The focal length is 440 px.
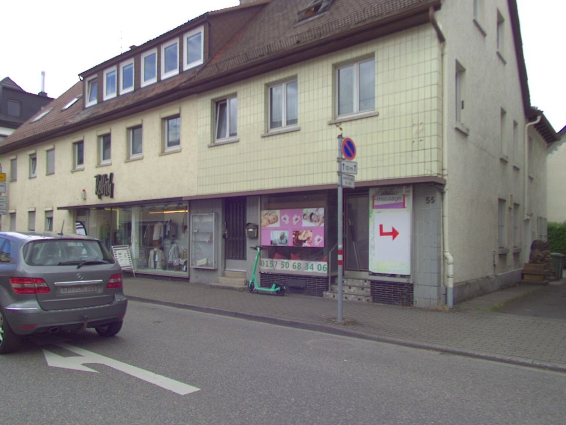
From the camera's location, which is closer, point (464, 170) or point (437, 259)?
point (437, 259)

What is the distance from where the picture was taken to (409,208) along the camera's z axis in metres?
9.36

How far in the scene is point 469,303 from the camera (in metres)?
10.2

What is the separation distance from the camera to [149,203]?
13.6 m

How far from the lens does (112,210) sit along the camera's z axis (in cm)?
1728

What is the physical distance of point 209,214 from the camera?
496 inches

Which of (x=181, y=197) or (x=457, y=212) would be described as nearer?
(x=457, y=212)

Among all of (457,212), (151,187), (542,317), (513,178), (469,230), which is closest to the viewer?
(542,317)

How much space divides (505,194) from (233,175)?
8335 millimetres

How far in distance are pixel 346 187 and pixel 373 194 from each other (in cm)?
128

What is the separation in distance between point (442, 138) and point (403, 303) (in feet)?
11.0

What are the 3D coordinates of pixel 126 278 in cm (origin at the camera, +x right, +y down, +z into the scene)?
(-200, 82, 542)

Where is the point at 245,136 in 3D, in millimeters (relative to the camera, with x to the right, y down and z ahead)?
(-1067, -2037, 12132)

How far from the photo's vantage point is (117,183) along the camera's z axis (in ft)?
51.4

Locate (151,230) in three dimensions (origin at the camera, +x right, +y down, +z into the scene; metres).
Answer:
(-4.93, 0.64, 16.02)

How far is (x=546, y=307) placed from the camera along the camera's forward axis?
33.2 ft

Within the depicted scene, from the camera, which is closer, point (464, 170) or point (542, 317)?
point (542, 317)

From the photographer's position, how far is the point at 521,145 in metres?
16.6

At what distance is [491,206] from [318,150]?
5408mm

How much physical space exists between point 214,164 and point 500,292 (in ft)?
28.7

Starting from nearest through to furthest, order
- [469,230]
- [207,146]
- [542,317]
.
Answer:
1. [542,317]
2. [469,230]
3. [207,146]

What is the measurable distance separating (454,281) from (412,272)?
792mm

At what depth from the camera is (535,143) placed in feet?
63.4
